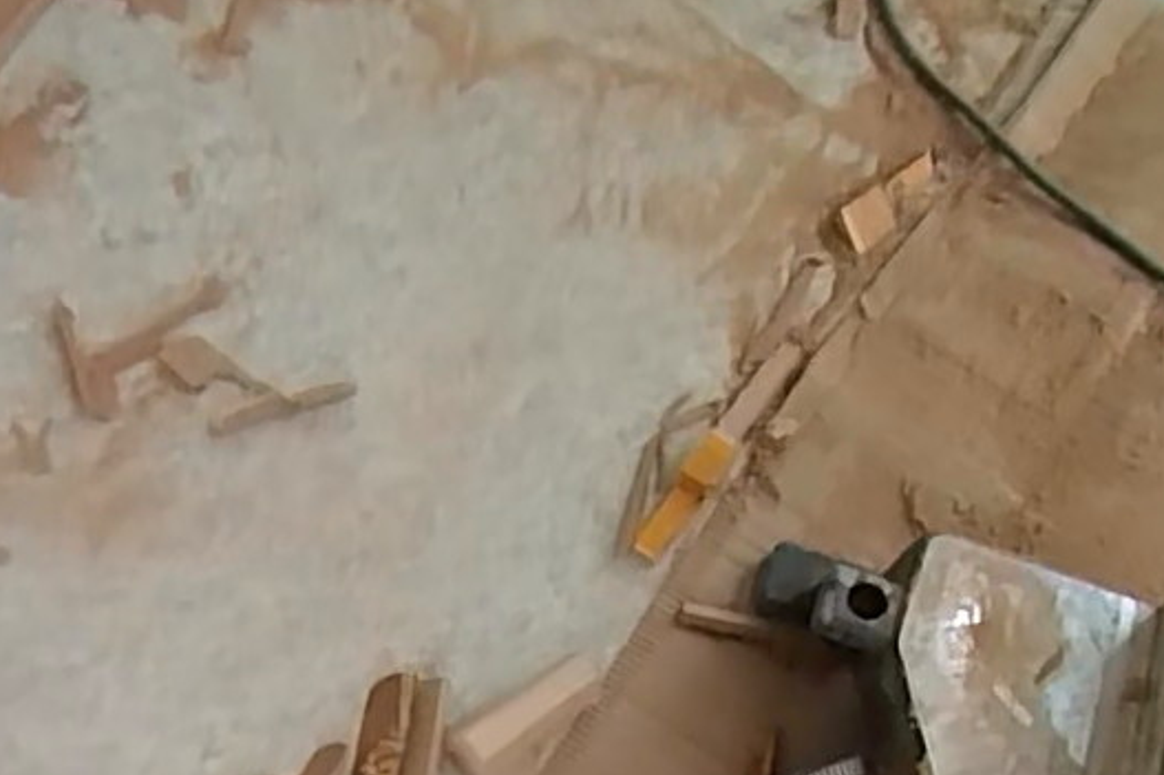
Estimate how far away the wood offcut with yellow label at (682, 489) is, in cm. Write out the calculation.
Endpoints: (727, 436), (640, 562)
Actual size ≈ 7.0 cm
Size in pixels = √((727 − 640)² + (562 − 436)²) = 153 px
Focal length ≈ 1320 px
Distance = focal length × actual size ÷ size in pixels = 1320 × 7.0 ÷ 153 = 60.4 cm
